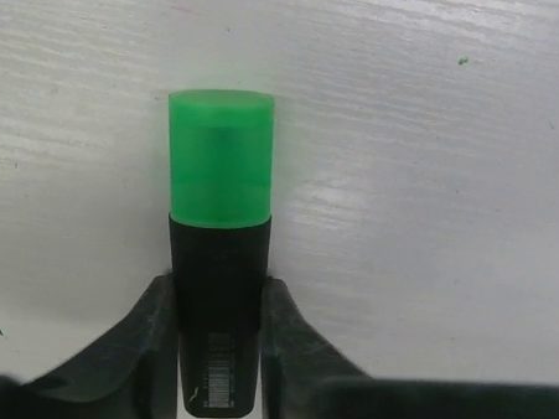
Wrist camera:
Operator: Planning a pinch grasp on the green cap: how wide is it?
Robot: Maybe 25 mm.
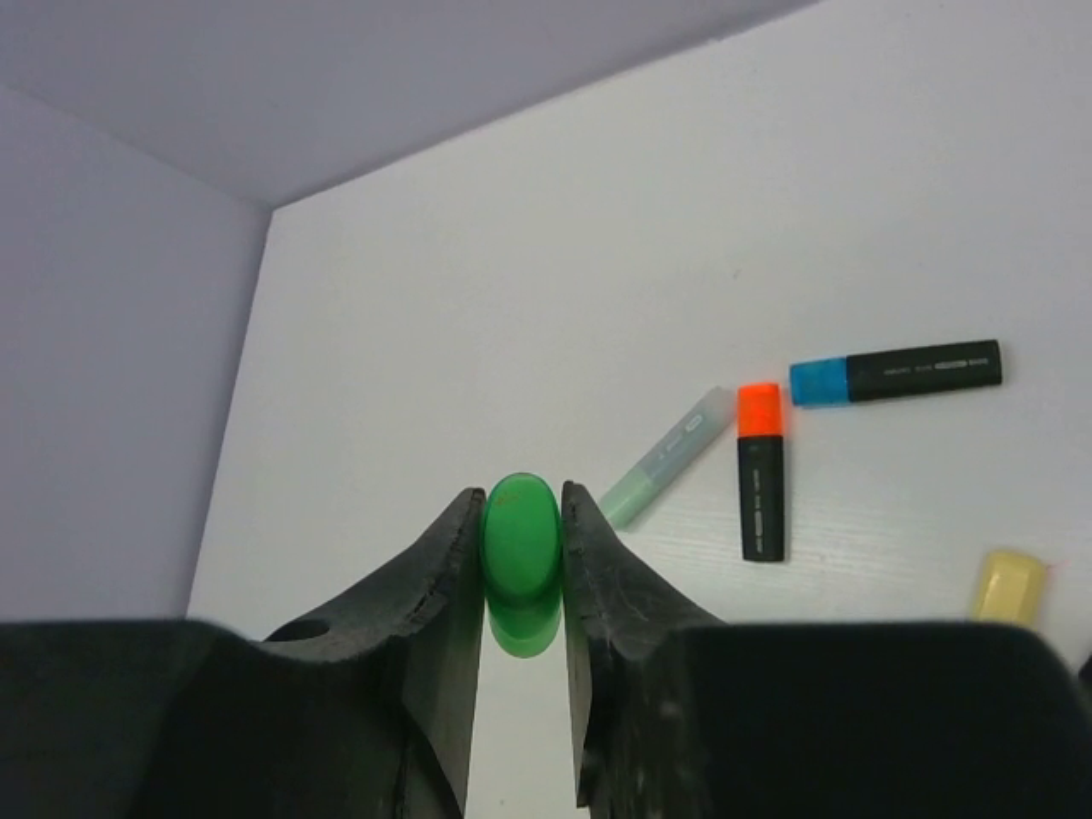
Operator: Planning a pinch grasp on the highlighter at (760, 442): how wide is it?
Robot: Maybe 25 mm.
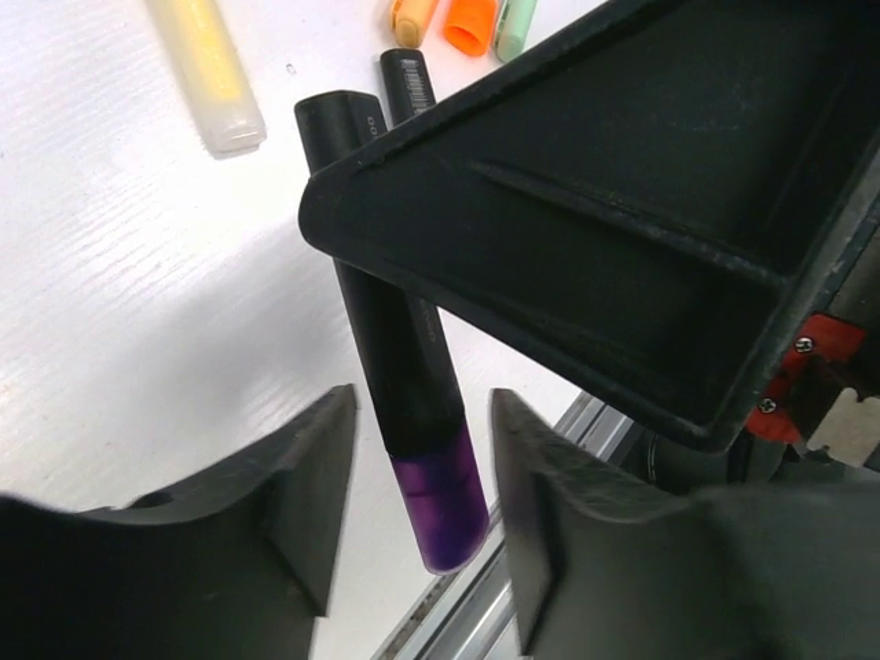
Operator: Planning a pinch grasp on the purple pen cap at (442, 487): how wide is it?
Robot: Maybe 17 mm.
